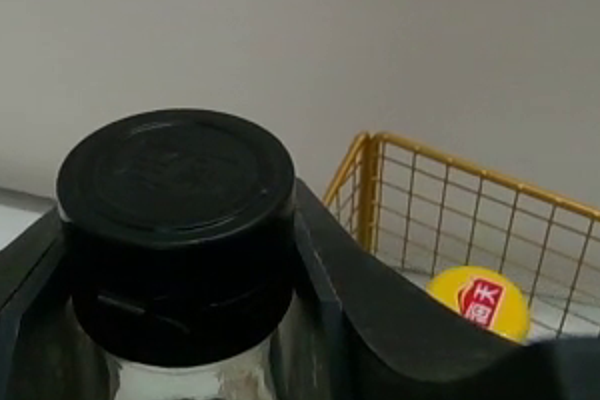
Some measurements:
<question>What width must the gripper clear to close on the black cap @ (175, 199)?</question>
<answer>2.9cm</answer>
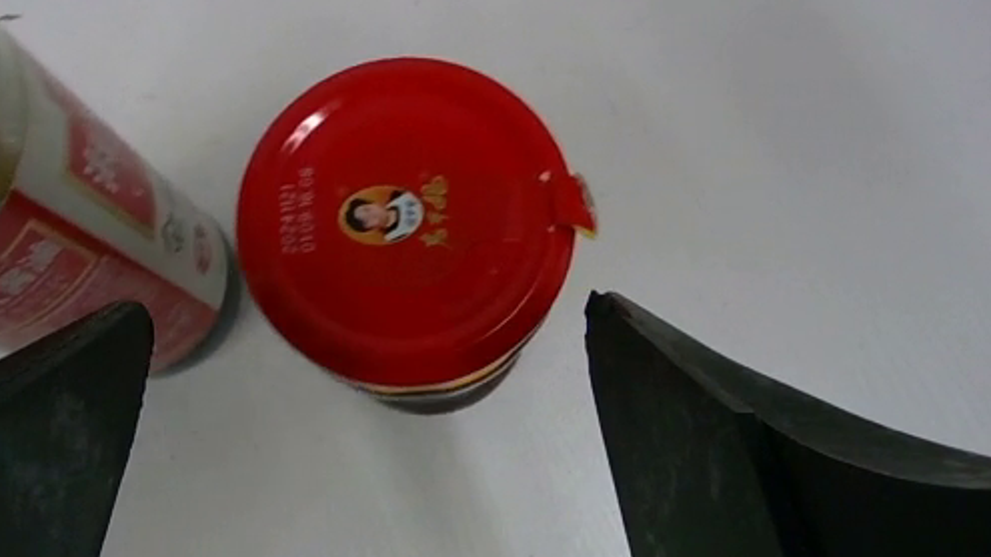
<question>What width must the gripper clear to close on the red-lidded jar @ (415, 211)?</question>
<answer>6.6cm</answer>
